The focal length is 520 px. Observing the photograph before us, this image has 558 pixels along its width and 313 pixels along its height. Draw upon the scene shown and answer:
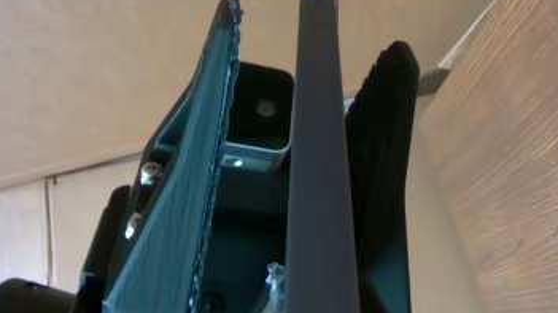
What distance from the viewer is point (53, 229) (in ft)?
2.85

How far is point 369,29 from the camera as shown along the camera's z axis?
1.943 ft

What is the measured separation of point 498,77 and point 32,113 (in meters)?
0.54

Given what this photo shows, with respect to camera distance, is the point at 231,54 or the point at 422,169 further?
the point at 422,169

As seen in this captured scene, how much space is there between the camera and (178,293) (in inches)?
5.19

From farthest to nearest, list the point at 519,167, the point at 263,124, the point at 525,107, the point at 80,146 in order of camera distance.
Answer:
the point at 80,146
the point at 519,167
the point at 525,107
the point at 263,124

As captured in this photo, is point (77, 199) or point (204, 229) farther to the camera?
point (77, 199)

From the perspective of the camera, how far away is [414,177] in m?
0.92

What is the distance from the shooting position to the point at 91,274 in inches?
6.14

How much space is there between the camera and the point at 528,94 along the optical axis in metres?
0.55

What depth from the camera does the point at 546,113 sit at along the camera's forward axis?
522 mm

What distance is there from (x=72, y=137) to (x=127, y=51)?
0.24 meters

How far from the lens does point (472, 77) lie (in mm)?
664

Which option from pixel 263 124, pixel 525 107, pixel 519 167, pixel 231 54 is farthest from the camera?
pixel 519 167

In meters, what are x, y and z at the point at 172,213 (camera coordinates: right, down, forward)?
(-0.024, 0.013, 0.126)

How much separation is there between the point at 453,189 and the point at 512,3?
1.259ft

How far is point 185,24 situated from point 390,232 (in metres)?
0.40

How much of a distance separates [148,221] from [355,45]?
1.774 feet

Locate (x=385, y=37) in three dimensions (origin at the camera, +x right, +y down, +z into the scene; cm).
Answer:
(13.3, -14.8, 62.4)

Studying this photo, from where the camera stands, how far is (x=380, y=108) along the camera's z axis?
0.435 feet

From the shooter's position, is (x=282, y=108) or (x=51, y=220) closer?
(x=282, y=108)

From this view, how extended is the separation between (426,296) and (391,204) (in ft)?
2.63

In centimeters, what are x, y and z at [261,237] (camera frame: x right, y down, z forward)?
(-0.5, 2.6, 17.2)
